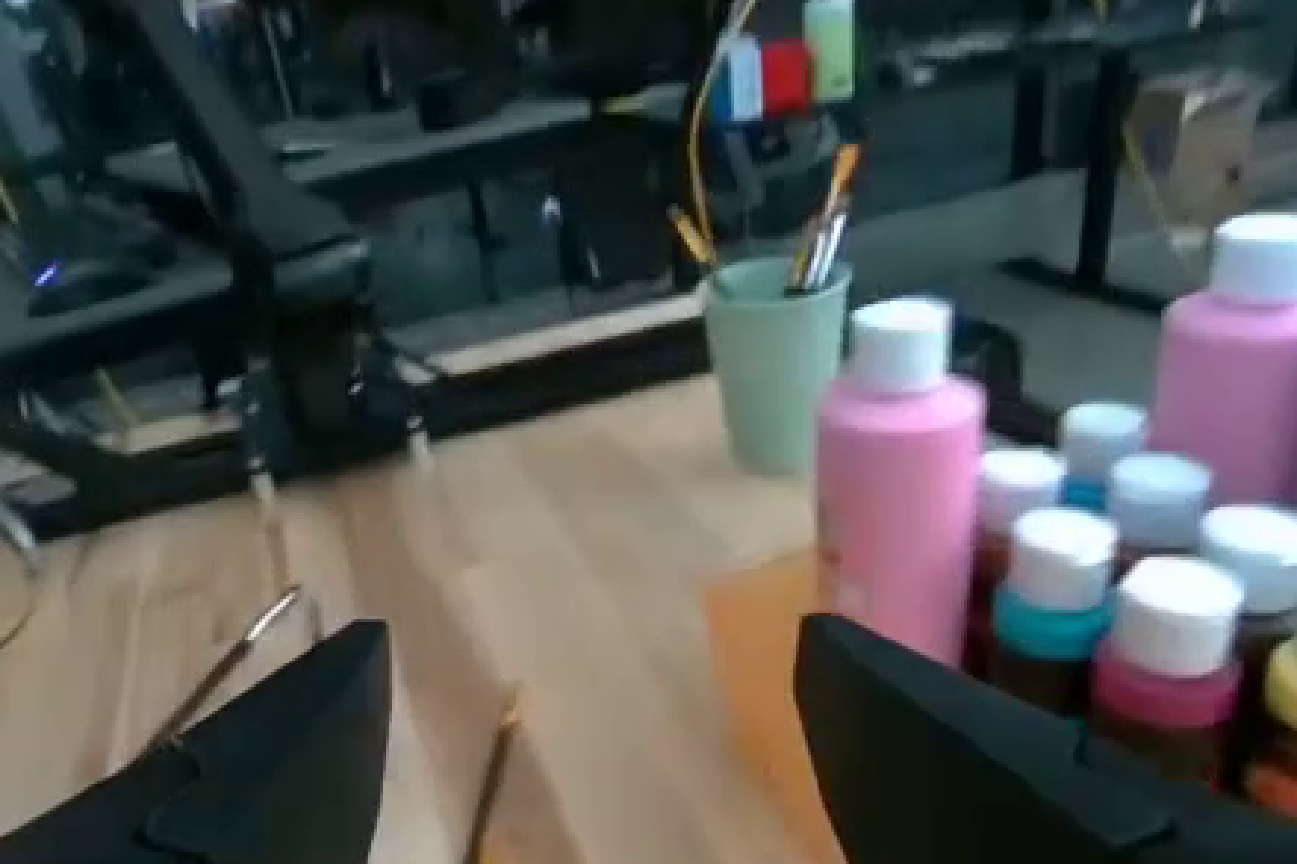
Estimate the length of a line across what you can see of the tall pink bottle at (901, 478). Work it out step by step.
True span ≈ 4.7 cm
Opposite edges: (816, 473), (975, 484)
Apparent span = √((975 - 816)² + (484 - 473)²) = 159 px
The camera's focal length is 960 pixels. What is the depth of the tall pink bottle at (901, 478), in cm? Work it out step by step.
Depth = focal length · true span / apparent span = 960 · 4.7 / 159 = 28.4 cm
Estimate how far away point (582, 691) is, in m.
0.409
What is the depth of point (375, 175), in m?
1.040
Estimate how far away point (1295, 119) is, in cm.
451.9
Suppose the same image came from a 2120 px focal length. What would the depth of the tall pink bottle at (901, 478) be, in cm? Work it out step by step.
Depth = focal length · true span / apparent span = 2120 · 4.7 / 159 = 62.7 cm
